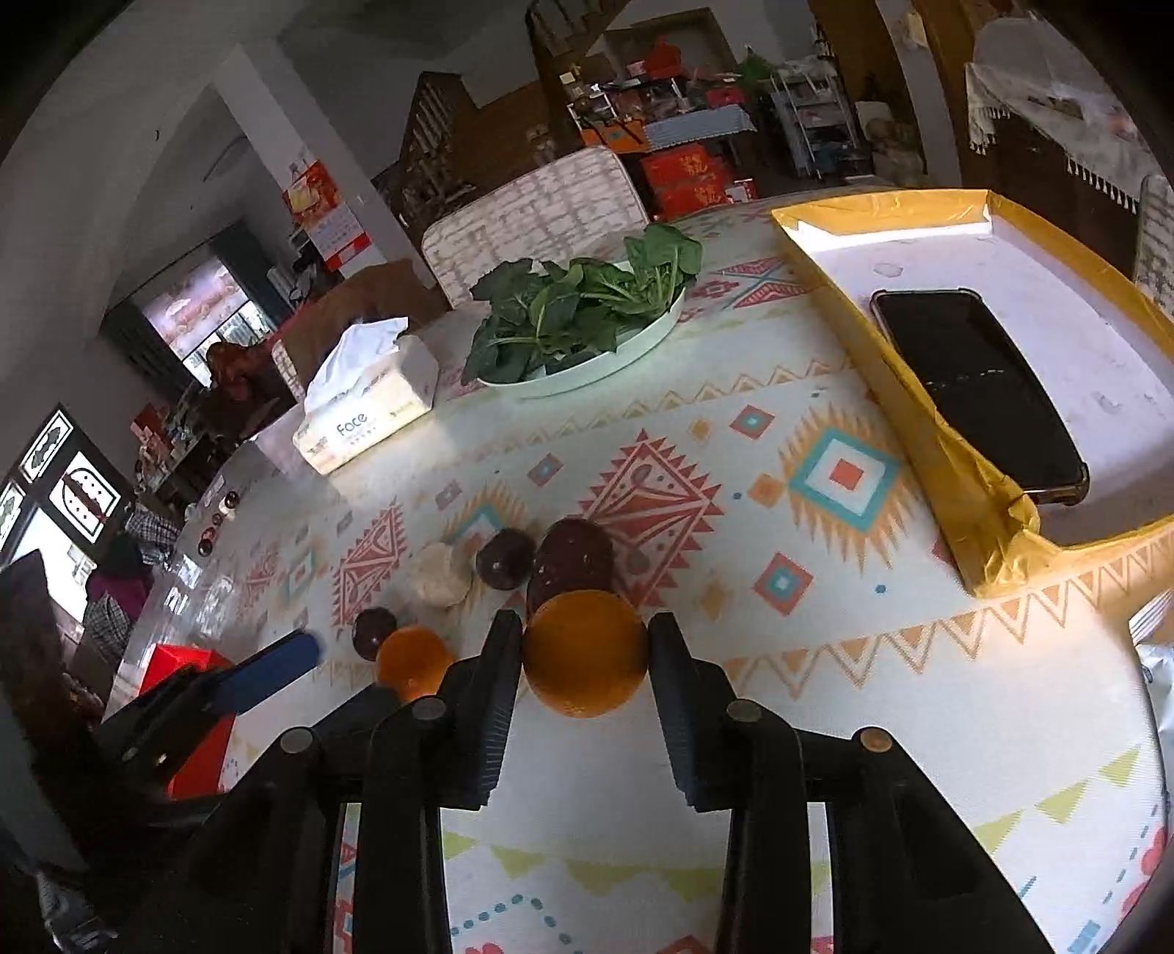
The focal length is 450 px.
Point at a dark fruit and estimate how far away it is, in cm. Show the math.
Pixel: (503, 561)
Edge pixels: (485, 582), (530, 537)
Span in pixels = √((530 − 485)² + (582 − 537)²) = 64 px
Real span ≈ 2.9 cm
Distance = focal length × real span ÷ span in pixels = 450 × 2.9 ÷ 64 = 20.4 cm
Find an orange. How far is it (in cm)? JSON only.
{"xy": [585, 647], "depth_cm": 11.2}
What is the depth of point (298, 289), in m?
2.36
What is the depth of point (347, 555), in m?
0.29
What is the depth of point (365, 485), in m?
0.35
